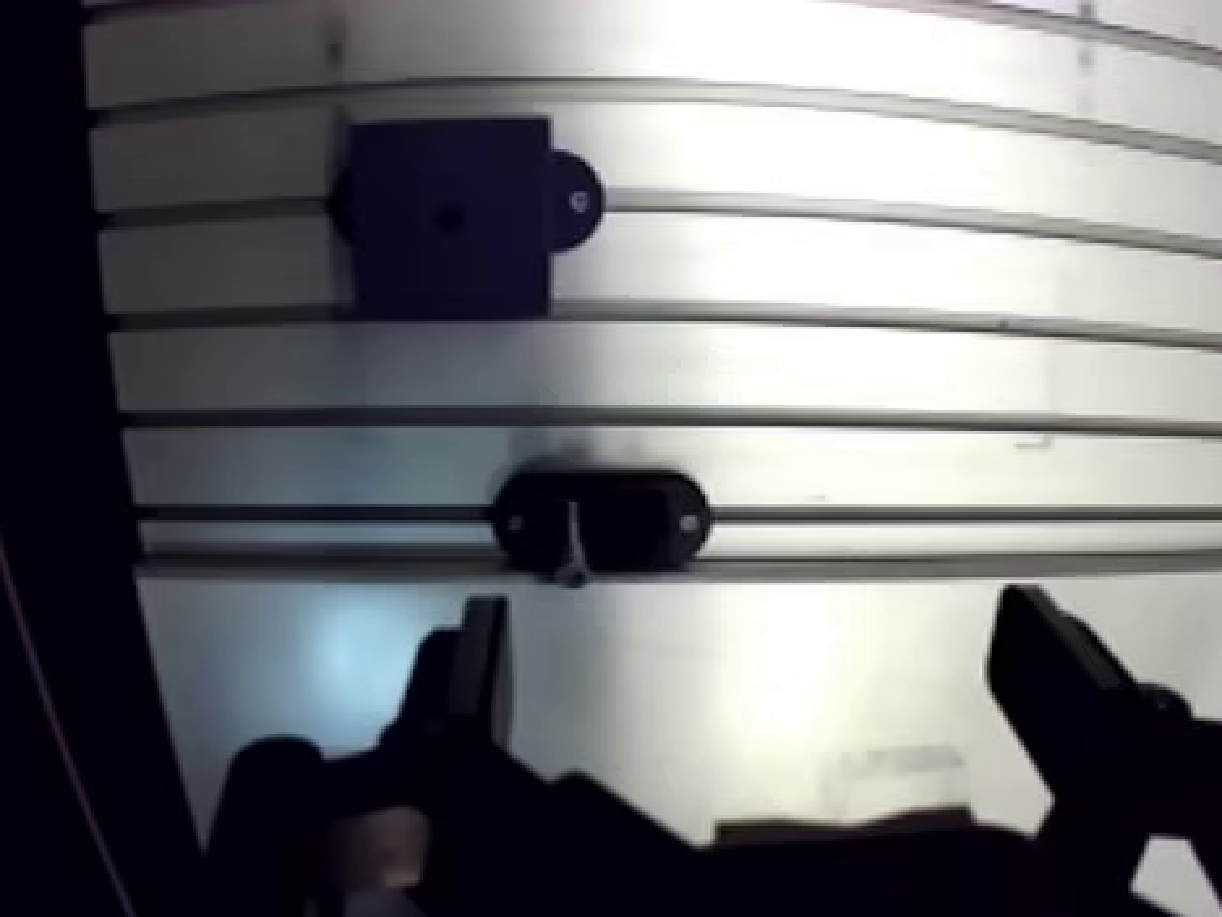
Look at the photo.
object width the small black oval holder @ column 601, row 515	5.0 centimetres
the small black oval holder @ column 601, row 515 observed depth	47.3 centimetres
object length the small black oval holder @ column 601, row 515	10.4 centimetres
